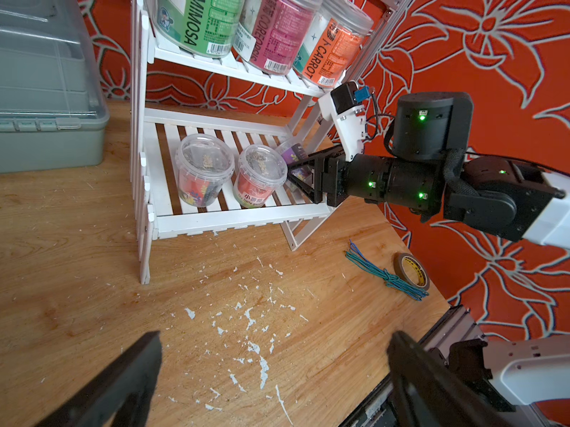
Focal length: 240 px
For this photo, is the surface at (352, 322) or the surface at (1, 222) closer to the camera? the surface at (1, 222)
Let me know the depth of the surface at (196, 54). about 9.3 in
Say the depth of the surface at (218, 405). about 12.6 in
Depth of the surface at (16, 349) from the viewer? about 10.2 in
From the surface at (196, 54), how far is the surface at (218, 405)? about 15.8 in
So how far away from us is the surface at (185, 352) in this picture? about 13.1 in
Does the gap between the lens and the surface at (135, 330) exceed 20 in? no
